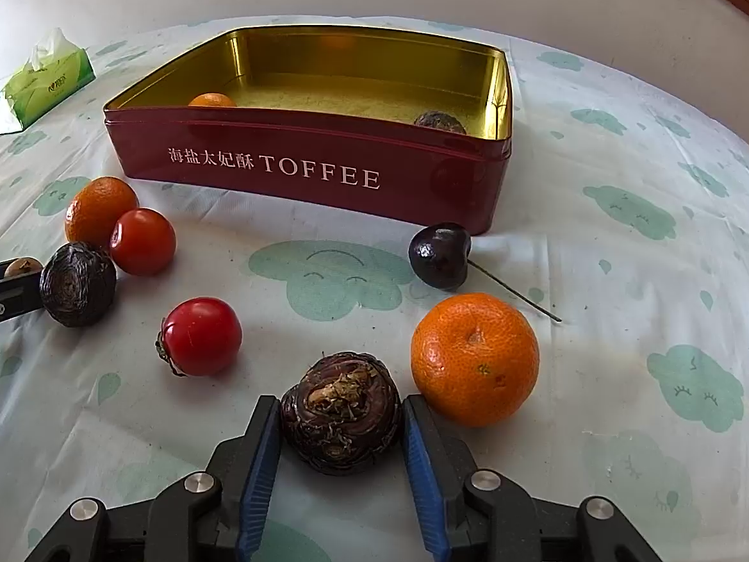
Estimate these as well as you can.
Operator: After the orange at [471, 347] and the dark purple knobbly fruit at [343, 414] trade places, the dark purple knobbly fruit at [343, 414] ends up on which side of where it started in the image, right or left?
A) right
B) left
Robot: A
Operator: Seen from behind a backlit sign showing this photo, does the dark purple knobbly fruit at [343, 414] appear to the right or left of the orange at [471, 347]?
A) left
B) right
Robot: B
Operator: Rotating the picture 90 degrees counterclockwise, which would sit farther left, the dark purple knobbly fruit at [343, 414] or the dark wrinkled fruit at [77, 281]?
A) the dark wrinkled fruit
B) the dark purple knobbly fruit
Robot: A
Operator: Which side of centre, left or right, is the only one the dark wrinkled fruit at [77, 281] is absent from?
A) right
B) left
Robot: A
